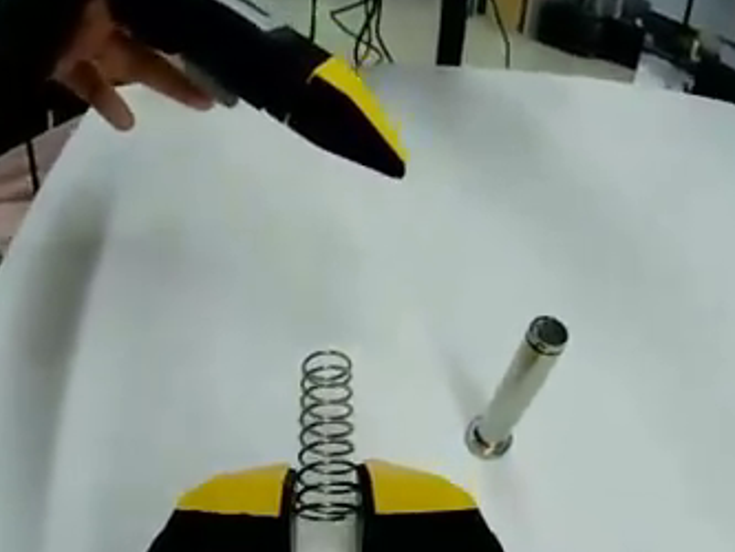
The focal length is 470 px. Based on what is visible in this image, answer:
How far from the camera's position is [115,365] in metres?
0.16

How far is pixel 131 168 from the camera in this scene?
0.28 metres

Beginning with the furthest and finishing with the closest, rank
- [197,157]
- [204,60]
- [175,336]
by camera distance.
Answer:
[197,157], [175,336], [204,60]

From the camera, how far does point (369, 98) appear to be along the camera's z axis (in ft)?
0.53

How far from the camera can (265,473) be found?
10.5 centimetres

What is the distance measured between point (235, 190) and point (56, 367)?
14.6 cm

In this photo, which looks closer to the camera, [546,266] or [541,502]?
[541,502]

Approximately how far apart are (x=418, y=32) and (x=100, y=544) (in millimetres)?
4312

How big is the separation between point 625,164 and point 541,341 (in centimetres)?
31.1

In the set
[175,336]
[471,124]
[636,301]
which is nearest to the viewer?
[175,336]

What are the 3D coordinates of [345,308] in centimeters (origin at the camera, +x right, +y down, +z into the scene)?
(-0.9, 1.3, 19.8)

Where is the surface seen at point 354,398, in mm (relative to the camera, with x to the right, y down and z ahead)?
(-4, 44, 164)

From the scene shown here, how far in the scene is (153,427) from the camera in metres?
0.14

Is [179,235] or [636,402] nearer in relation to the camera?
[636,402]

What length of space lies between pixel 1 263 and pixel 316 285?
0.18m

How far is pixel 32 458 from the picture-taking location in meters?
0.12

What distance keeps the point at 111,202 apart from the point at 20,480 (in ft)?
0.58

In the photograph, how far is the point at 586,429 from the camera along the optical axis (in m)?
0.16

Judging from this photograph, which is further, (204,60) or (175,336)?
(175,336)

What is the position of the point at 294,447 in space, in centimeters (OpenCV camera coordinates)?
(-2.3, 5.7, 14.7)

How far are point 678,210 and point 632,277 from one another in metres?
0.12

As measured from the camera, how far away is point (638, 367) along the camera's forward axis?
182 millimetres

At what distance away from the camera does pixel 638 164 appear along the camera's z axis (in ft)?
1.15
